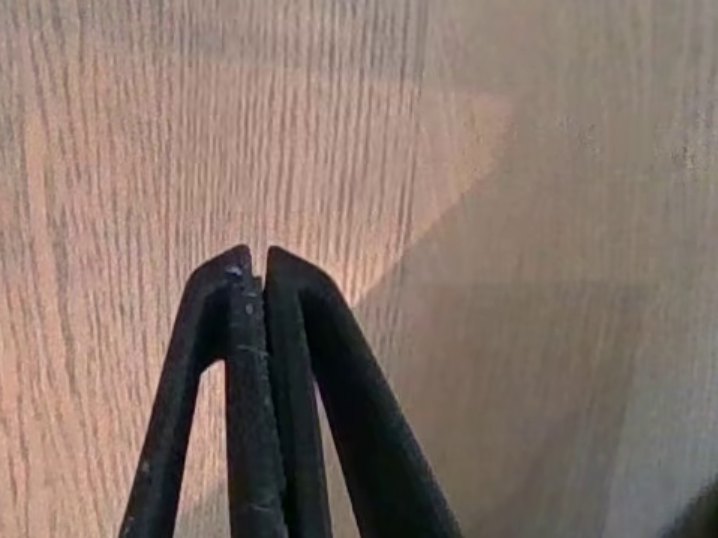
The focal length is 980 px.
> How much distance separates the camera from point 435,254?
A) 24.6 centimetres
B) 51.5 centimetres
B
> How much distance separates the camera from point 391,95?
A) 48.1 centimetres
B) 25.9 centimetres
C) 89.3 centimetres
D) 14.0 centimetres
A
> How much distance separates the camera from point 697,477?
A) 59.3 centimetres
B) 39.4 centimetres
A
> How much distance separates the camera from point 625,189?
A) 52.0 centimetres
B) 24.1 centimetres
A
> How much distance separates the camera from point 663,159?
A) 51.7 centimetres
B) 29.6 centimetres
A
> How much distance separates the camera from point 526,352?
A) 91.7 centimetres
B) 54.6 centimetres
B
